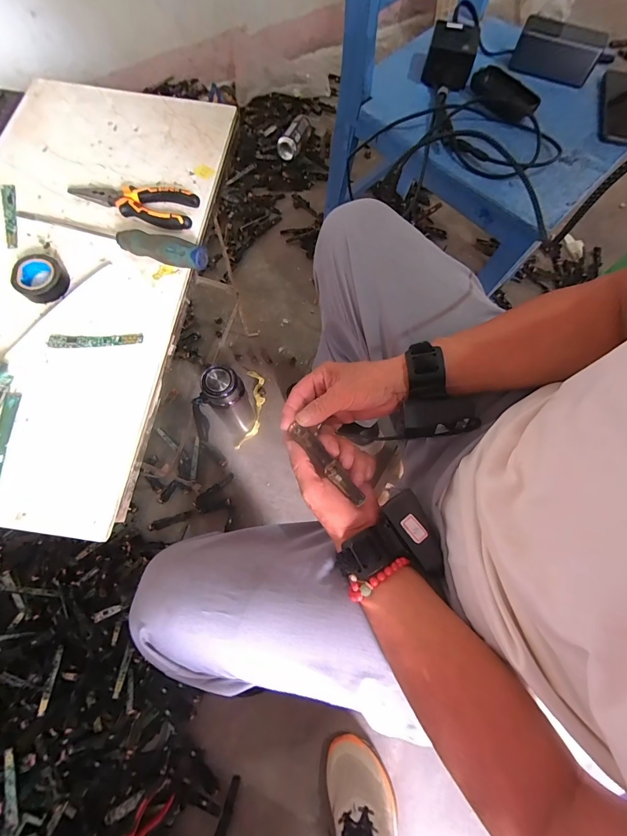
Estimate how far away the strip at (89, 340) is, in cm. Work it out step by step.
Edges: (47, 341), (143, 340)
True size across the line of sight ~ 10.4 cm
Size in the image = sqrt((143 - 47)**2 + (341 - 340)**2) = 96 px
Focal length ~ 340 px
Distance from the camera = focal length * true size / size in the image = 340 * 10.4 / 96 = 36.8 cm
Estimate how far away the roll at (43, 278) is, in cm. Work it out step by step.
Edges: (10, 278), (70, 278)
True size across the line of sight ~ 6.6 cm
Size in the image = 70 - 10 = 60 px
Distance from the camera = focal length * true size / size in the image = 340 * 6.6 / 60 = 37.4 cm
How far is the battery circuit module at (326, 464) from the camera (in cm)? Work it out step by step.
Edges: (295, 423), (359, 506)
True size across the line of sight ~ 10.6 cm
Size in the image = sqrt((359 - 295)**2 + (506 - 423)**2) = 105 px
Distance from the camera = focal length * true size / size in the image = 340 * 10.6 / 105 = 34.3 cm
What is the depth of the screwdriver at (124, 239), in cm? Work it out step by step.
Edges: (19, 212), (208, 259)
True size across the line of sight ~ 22.6 cm
Size in the image = sqrt((208 - 19)**2 + (259 - 212)**2) = 195 px
Distance from the camera = focal length * true size / size in the image = 340 * 22.6 / 195 = 39.4 cm
